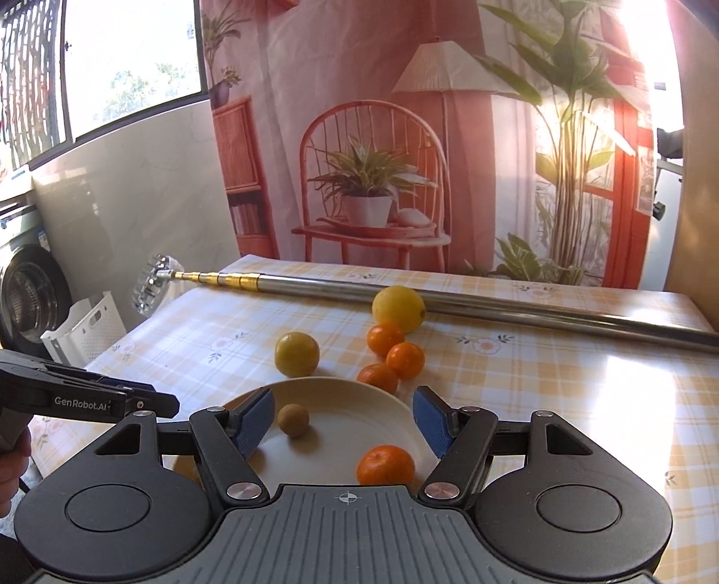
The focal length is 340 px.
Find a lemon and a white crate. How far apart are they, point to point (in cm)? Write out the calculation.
Lemon: pixel (398, 305), depth ~ 36.5 cm
White crate: pixel (90, 329), depth ~ 95.7 cm
Difference in the image plane ~ 96.4 cm
Depth difference = 95.7 - 36.5 = 59.2 cm
Total distance = sqrt(difference in the image plane**2 + depth difference**2) = sqrt(96.4**2 + 59.2**2) = 113.1 cm
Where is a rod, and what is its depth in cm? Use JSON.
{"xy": [440, 303], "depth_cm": 40.1}
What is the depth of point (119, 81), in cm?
104.4
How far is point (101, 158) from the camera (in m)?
1.021
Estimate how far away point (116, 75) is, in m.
1.029
